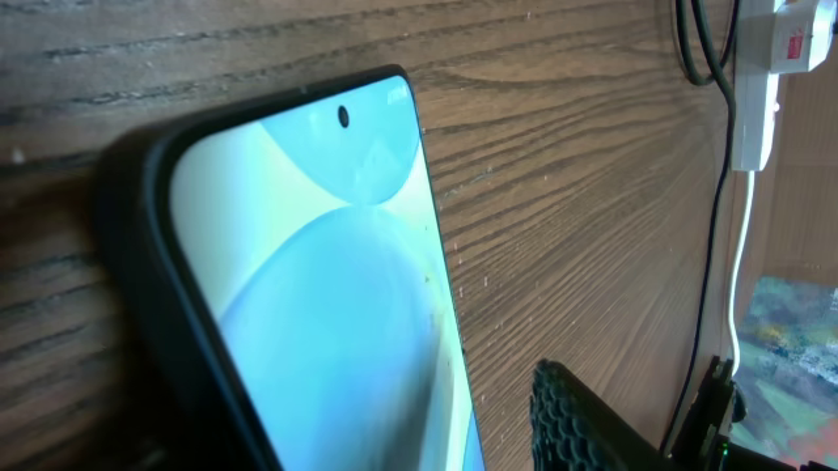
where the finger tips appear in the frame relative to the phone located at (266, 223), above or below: below
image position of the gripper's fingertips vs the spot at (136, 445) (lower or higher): higher
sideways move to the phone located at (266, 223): left: 24 mm
